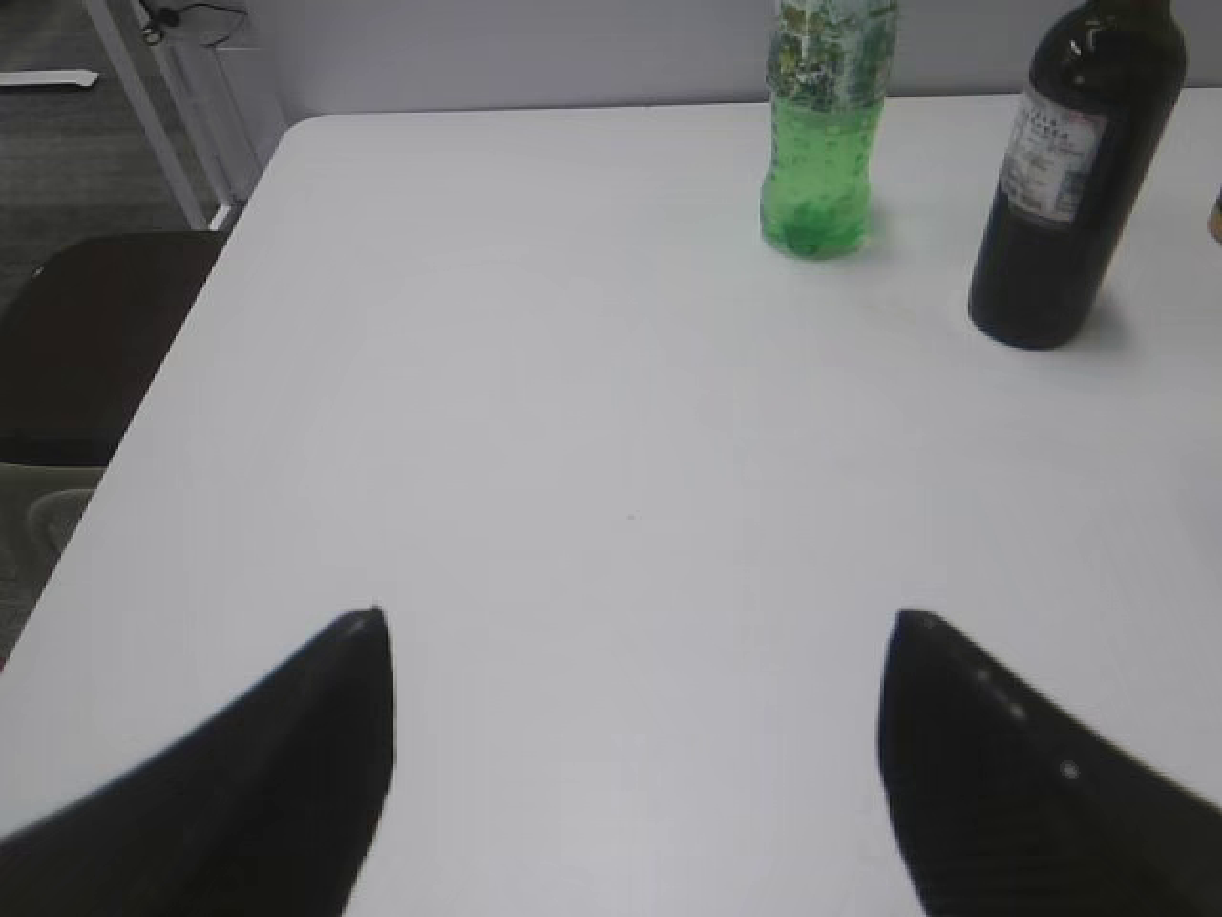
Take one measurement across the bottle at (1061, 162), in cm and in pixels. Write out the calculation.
Actual span: about 5.7 cm
Edge pixels: (1010, 143), (1137, 190)
Span in pixels = sqrt((1137 - 1010)^2 + (190 - 143)^2) = 135 px
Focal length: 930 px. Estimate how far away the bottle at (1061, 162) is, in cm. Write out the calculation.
Distance from the camera = focal length * actual span / span in pixels = 930 * 5.7 / 135 = 39.3 cm
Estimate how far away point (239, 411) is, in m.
0.471
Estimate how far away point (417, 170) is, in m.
0.611
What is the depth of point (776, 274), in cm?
52.1
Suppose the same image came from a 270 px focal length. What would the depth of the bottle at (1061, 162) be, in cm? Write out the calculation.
Distance from the camera = focal length * actual span / span in pixels = 270 * 5.7 / 135 = 11.4 cm
